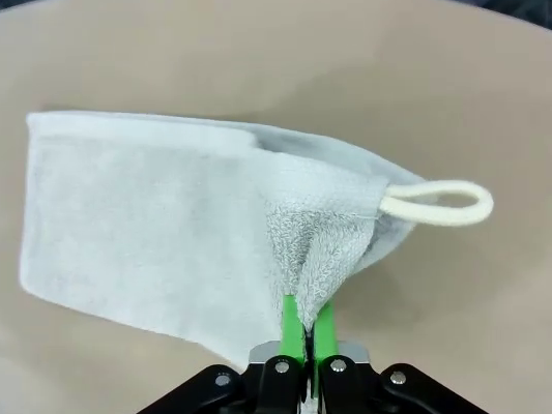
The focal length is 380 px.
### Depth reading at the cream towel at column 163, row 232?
28.6 cm.

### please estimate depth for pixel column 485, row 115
24.3 cm.

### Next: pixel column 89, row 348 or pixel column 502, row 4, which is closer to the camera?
Pixel column 89, row 348.

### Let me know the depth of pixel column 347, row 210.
12.3 cm.

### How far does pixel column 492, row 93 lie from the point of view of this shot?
23.9 cm.

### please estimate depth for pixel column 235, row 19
25.7 cm.

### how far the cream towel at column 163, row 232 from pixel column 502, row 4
115.2 cm.

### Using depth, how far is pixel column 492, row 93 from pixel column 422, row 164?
8.0 cm.

